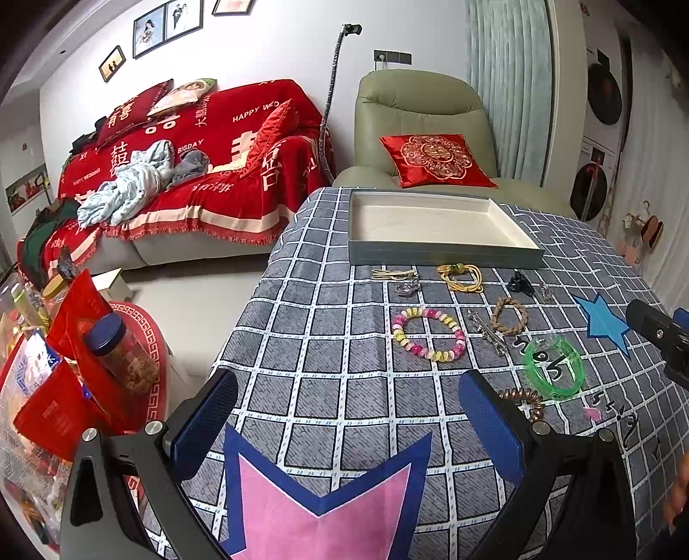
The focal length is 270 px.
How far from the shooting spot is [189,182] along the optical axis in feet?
3.512

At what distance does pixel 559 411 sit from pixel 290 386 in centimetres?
24.1

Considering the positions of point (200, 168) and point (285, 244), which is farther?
point (200, 168)

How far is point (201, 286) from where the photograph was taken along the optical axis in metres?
1.197

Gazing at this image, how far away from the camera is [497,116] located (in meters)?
1.090

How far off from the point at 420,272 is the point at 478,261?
8.7cm

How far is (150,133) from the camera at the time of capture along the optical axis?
115.0 cm

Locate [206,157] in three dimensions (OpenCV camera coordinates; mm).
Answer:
(-836, -816, 1260)

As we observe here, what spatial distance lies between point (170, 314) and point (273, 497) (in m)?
1.218

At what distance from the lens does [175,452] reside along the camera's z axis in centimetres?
5.5

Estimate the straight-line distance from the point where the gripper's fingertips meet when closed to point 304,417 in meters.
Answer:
0.087

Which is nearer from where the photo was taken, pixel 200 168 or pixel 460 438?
pixel 460 438

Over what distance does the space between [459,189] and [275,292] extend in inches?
33.73

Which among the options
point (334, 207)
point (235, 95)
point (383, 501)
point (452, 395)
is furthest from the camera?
point (235, 95)

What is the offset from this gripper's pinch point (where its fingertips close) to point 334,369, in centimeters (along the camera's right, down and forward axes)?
(-1.1, 2.9, 9.0)

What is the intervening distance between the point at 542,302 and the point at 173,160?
72.20 inches

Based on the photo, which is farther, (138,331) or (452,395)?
(138,331)

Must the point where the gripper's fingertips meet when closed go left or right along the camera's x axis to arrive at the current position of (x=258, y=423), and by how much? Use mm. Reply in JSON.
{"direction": "left", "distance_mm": 68}

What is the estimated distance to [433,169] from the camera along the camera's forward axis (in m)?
0.917

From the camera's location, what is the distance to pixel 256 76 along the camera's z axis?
1.246 meters

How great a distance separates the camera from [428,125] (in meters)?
1.103

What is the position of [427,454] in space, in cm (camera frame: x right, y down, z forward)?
(5.6, 11.1, 15.6)

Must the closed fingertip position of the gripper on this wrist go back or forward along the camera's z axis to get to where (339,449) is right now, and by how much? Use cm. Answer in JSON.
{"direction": "forward", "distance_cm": 3.3}

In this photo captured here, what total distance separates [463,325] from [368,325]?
0.320 ft

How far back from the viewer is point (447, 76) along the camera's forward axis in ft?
3.376

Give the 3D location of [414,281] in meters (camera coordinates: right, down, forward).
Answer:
(0.078, -0.015, 0.300)

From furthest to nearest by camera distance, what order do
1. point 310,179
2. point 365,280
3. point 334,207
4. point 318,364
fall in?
point 310,179, point 334,207, point 365,280, point 318,364
